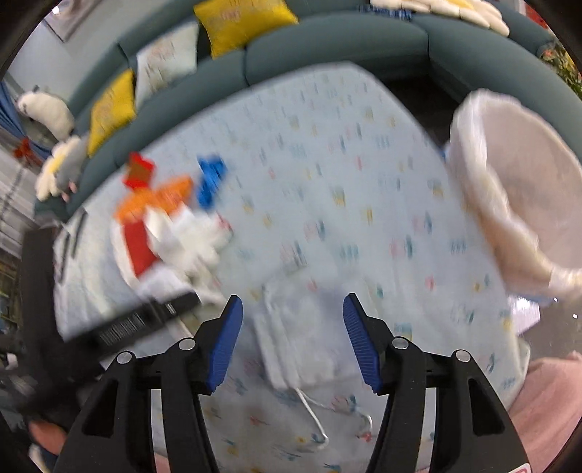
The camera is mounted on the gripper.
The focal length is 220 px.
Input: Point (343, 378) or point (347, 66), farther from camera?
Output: point (347, 66)
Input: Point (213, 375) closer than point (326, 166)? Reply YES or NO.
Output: YES
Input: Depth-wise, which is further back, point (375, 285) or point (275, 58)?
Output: point (275, 58)
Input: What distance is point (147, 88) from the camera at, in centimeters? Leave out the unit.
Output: 73.7
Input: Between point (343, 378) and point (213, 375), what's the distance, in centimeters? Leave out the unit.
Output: 11.8
